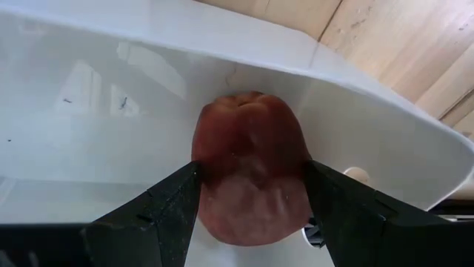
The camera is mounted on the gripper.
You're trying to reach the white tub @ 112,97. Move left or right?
Left
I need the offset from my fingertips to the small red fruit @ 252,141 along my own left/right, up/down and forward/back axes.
3 mm left, then 17 mm up, then 2 mm back
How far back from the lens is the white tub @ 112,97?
116 mm
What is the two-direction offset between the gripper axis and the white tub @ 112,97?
70 mm left, then 31 mm up
